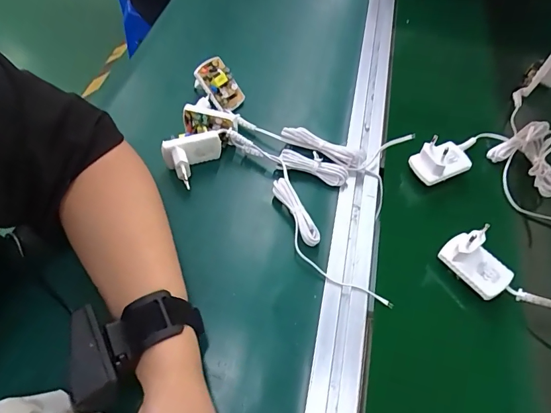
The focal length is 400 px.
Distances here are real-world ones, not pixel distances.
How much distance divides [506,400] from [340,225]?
0.803 ft

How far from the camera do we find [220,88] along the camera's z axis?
469 mm

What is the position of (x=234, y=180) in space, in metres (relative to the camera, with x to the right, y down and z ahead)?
(-0.045, -0.029, 0.433)

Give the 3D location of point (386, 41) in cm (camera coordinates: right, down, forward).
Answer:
(21.2, -31.5, 75.4)

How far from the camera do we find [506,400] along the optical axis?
40.2 cm

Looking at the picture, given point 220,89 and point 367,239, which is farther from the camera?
point 220,89

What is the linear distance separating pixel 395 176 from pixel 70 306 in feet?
1.18

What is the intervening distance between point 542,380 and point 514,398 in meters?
0.03

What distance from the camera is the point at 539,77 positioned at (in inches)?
20.29

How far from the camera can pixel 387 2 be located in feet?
2.37

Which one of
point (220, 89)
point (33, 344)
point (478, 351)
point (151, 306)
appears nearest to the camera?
point (151, 306)

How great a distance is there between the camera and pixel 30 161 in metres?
0.28

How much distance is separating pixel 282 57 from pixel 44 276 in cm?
67.0

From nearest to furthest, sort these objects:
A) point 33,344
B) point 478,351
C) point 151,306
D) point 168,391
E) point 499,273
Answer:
point 168,391, point 151,306, point 33,344, point 499,273, point 478,351

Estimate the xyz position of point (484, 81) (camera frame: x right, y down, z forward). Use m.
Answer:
(0.441, -0.265, 0.835)

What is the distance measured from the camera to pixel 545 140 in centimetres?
47.6

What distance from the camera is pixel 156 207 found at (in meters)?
0.34

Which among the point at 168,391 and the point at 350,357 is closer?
the point at 168,391

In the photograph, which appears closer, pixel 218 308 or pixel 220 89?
pixel 218 308

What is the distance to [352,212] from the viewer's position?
0.42 m

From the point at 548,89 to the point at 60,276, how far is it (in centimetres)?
64.2

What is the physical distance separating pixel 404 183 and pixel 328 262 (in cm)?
15.8

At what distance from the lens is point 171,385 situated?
0.25 metres
